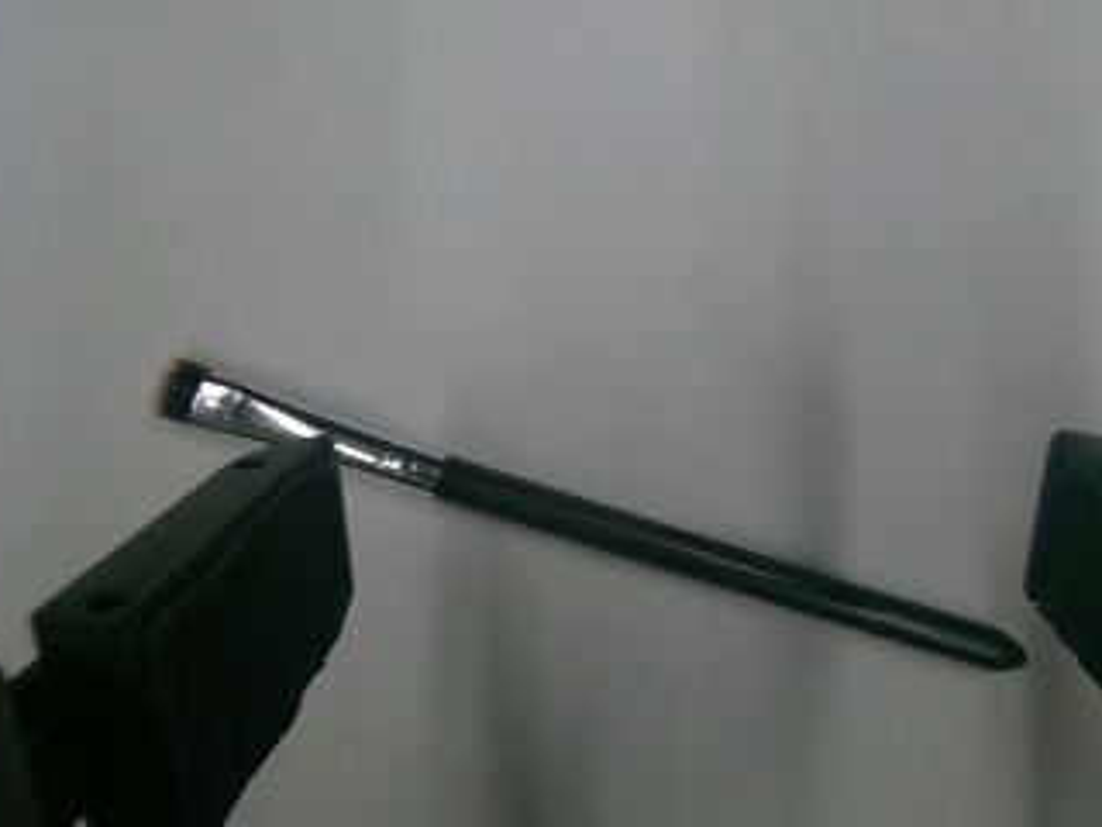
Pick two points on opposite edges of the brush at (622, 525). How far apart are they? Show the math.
Physical size ≈ 15.6 cm
Edge pixels: (165, 384), (1024, 649)
Size in the image = sqrt((1024 - 165)^2 + (649 - 384)^2) = 899 px
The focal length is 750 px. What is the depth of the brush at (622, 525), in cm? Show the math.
Depth = focal length * physical size / size in the image = 750 * 15.6 / 899 = 13.0 cm
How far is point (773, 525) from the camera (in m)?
0.131
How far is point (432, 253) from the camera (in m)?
0.130
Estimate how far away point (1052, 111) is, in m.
0.138
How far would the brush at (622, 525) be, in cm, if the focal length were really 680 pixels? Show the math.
Depth = focal length * physical size / size in the image = 680 * 15.6 / 899 = 11.8 cm
